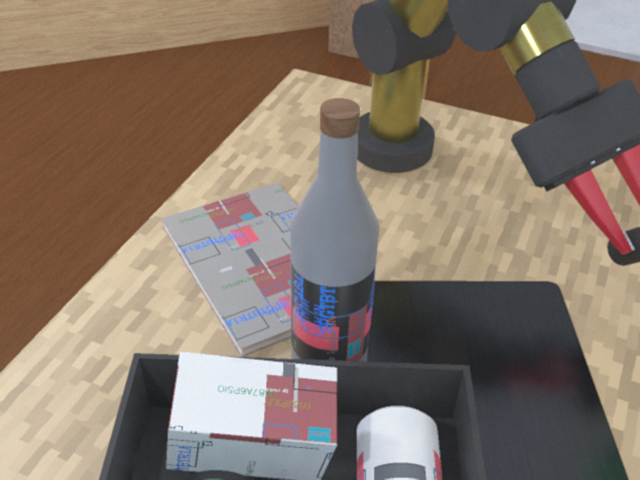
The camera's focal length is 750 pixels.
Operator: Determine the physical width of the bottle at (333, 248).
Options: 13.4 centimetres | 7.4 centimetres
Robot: 7.4 centimetres
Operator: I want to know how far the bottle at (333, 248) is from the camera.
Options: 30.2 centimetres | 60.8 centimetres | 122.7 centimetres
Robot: 60.8 centimetres
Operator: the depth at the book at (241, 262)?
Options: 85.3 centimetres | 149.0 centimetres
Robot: 85.3 centimetres
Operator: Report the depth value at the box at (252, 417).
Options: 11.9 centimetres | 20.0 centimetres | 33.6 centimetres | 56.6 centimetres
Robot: 56.6 centimetres
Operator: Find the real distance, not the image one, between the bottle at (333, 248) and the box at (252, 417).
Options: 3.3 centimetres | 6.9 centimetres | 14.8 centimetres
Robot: 14.8 centimetres
